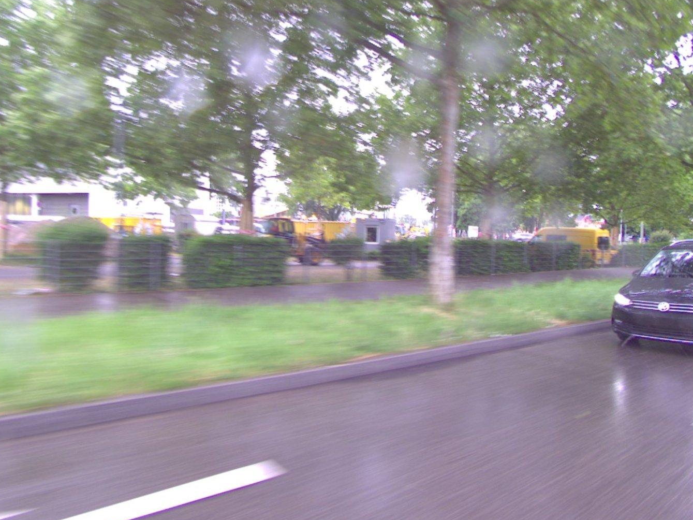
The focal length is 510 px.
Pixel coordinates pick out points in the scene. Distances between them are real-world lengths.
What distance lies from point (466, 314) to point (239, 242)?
316 inches

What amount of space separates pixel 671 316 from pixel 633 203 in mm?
35869

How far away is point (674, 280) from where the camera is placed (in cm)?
772

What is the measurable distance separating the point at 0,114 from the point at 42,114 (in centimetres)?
761

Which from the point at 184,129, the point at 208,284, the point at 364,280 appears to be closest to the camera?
the point at 184,129

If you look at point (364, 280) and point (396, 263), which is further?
point (396, 263)

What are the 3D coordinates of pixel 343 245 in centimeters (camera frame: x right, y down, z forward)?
(-13, -48, 1814)

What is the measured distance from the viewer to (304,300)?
12.0 metres

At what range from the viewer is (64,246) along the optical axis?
1253 cm

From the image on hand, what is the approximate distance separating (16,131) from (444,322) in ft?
50.3

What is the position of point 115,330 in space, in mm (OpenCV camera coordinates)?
(-3542, 1041, 7743)

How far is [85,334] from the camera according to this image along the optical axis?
7.31 m

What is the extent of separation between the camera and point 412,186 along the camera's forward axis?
24.2 metres

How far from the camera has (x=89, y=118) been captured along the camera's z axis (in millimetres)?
14796

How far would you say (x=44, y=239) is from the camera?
40.6ft

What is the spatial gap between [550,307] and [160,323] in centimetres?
771

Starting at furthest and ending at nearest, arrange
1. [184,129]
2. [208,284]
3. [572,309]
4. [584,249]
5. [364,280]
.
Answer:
[584,249]
[364,280]
[208,284]
[184,129]
[572,309]

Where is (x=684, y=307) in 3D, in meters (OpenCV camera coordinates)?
(4.74, 0.63, 7.52)

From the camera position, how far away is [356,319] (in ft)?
29.1

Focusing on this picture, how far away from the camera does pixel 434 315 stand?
9.41m

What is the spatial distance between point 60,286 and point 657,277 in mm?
12696

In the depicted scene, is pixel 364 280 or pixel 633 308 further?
pixel 364 280

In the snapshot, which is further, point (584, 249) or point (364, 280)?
point (584, 249)
